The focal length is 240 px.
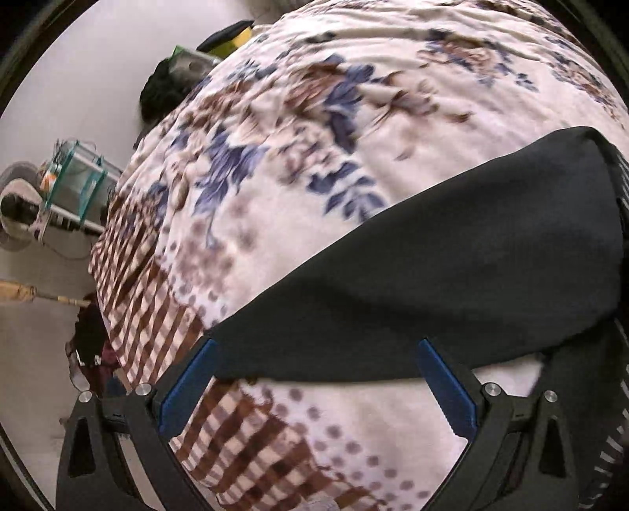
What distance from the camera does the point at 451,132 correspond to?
0.168 meters

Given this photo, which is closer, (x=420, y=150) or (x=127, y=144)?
(x=420, y=150)

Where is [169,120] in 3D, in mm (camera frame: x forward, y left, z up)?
(369, 310, 307)

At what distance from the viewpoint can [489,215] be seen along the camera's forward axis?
131mm

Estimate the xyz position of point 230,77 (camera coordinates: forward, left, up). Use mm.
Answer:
(320, 156, 345)

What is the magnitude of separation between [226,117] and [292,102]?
0.342ft

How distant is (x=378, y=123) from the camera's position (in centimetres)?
19.0

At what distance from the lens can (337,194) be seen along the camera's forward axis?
18.4 centimetres

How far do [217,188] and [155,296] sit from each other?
139mm

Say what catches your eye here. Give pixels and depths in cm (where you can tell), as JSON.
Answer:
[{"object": "fan", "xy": [19, 208]}, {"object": "dark garment", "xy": [451, 267], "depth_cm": 13.1}]

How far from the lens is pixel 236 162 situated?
231mm

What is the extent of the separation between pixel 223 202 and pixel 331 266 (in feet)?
0.445

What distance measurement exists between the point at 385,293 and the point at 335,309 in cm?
3.3

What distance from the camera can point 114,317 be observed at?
256 mm

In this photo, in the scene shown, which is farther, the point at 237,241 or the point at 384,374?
the point at 237,241

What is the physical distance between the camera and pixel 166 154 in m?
0.304

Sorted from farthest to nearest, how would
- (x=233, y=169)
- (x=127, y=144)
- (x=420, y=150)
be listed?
(x=127, y=144) > (x=233, y=169) > (x=420, y=150)

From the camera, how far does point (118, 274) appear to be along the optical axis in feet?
0.916
